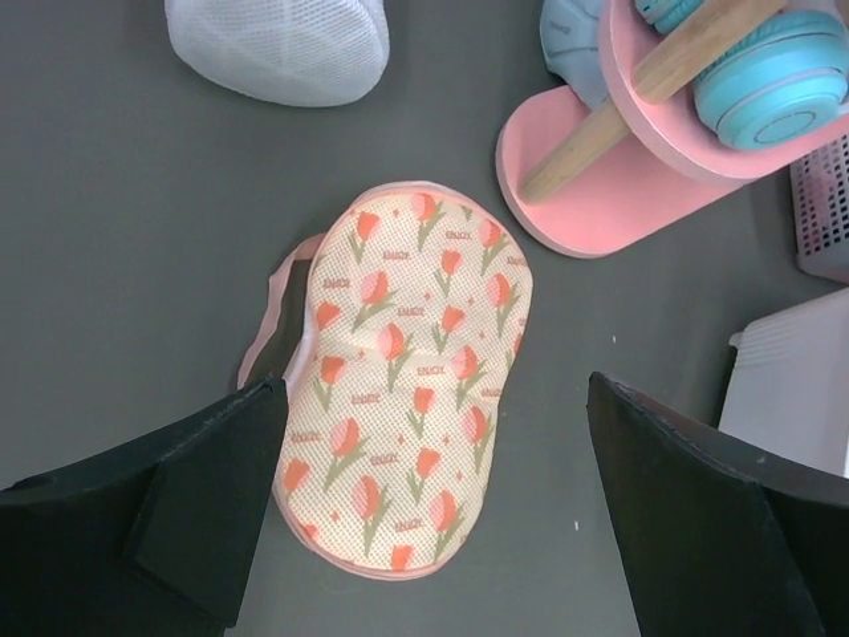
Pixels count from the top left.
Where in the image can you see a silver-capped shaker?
not visible
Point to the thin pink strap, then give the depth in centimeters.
(272, 299), 42.5 centimetres
